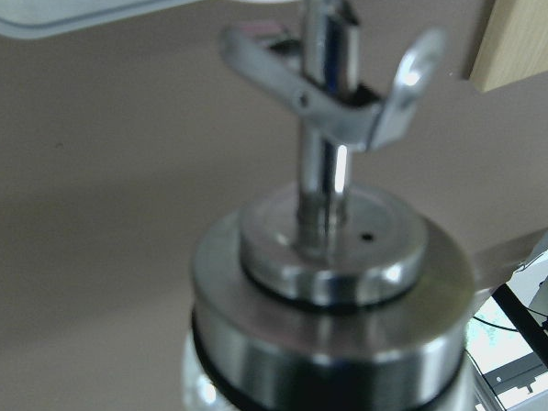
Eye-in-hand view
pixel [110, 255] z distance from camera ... 33.6 centimetres
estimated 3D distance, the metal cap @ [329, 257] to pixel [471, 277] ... 4.0 centimetres
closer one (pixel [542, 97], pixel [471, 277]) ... pixel [471, 277]
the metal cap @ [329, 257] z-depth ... 10.0 centimetres
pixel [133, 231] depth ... 32.3 centimetres
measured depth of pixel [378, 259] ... 10.0 centimetres
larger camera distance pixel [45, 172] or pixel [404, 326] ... pixel [45, 172]
